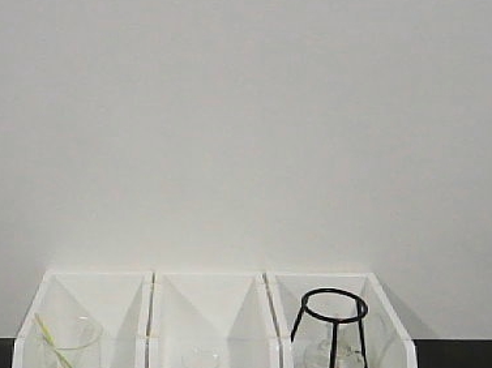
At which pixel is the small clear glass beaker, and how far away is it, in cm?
(199, 366), 88.5 cm
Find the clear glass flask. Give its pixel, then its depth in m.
(315, 343), 0.947 m
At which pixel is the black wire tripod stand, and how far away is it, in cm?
(333, 306), 92.0 cm
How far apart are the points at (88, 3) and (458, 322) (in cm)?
68.9
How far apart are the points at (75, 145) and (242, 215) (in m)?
0.245
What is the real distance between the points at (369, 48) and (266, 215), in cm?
24.8
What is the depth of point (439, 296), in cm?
94.4
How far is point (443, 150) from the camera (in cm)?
85.4
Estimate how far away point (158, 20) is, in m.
0.784
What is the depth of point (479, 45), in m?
0.796
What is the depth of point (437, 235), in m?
0.903
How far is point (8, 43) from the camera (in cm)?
79.7
